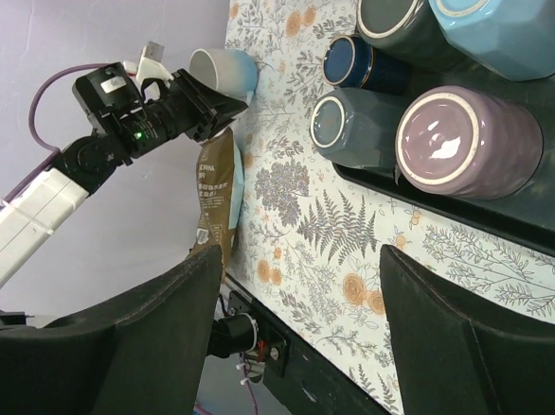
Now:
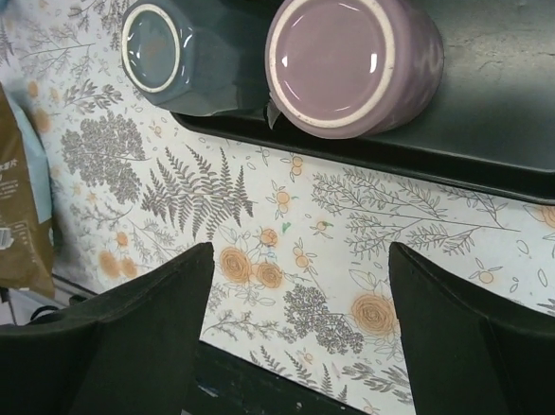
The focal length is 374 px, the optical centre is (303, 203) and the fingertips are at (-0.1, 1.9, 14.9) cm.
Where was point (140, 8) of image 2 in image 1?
[327, 98]
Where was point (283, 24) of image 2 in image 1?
[411, 114]
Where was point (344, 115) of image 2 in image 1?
[439, 177]
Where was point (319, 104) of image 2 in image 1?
[425, 168]
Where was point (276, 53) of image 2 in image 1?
[403, 132]
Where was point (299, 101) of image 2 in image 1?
[412, 164]
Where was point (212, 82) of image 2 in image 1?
[361, 146]
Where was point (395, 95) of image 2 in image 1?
[477, 168]
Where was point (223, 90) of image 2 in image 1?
[368, 152]
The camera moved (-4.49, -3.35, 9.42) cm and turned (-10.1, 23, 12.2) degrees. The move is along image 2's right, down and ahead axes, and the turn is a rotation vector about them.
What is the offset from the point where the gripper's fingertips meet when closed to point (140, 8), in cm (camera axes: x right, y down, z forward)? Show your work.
Same point in image 1: (327, 98)
Lens distortion: small, but the parallax is too slight for a reliable depth
Depth by eye ≈ 20.5 cm
Right of the camera ≈ -9.1 cm
Down from the camera ≈ -10.9 cm
From the fingertips = (right, down, depth) − fingertips = (-9.1, -10.9, 20.5) − (-0.1, 1.9, 14.9) = (-9.0, -12.8, 5.6) cm
Between the fingers? no
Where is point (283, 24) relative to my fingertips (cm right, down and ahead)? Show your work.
Same point in image 1: (411, 114)
Lens distortion: small
Corrected for the turn = (411, 114) rotated by (10.1, -23, -12.2) degrees = (231, 37)
Shift in x = 231 − 283 = -52 px
Pixels from centre = 231 − 303 = -72 px
Depth = (focal length × move right − pixels from centre × move ahead) ÷ shift = (374 × (-4.49) − (-72) × 9.42) ÷ (-52) = (-1679.26 − (-678.24)) ÷ (-52) = -1001.02 ÷ (-52) = 19.3 cm
Right of the camera = (x − centre x) × depth ÷ focal length = (283 − 303) × 19.3 ÷ 374 = -1.0 cm
Down from the camera = (y − centre y) × depth ÷ focal length = (24 − 203) × 19.3 ÷ 374 = -9.2 cm
From the fingertips = (right, down, depth) − fingertips = (-1.0, -9.2, 19.3) − (-0.1, 1.9, 14.9) = (-0.9, -11.1, 4.4) cm
Between the fingers? no
